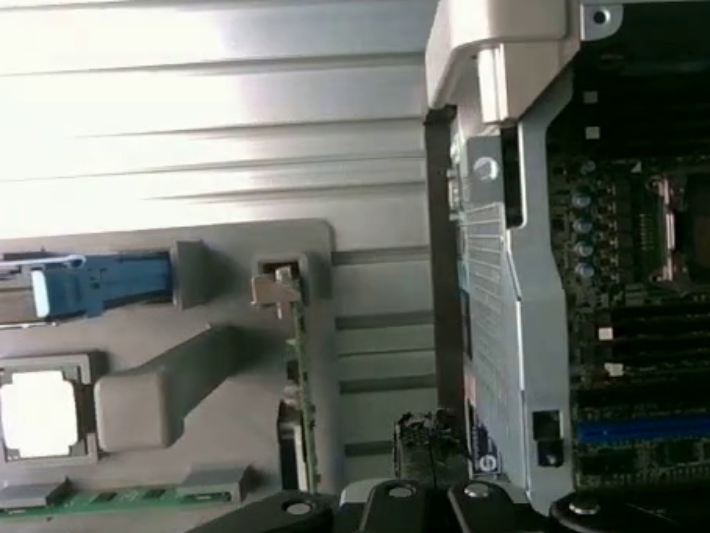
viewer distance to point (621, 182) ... 34.5 centimetres
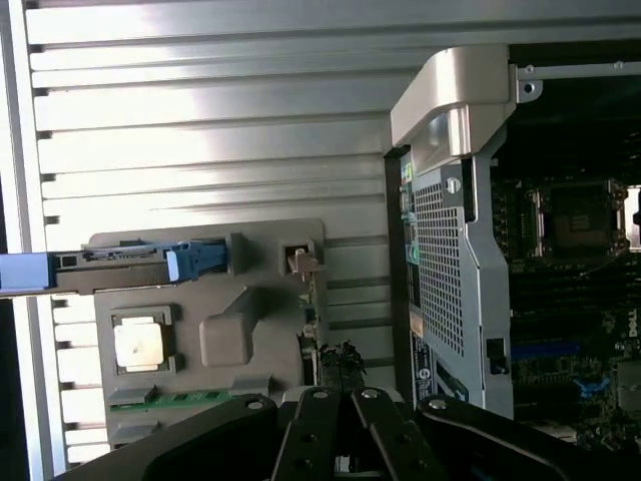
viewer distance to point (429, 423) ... 9.7 centimetres
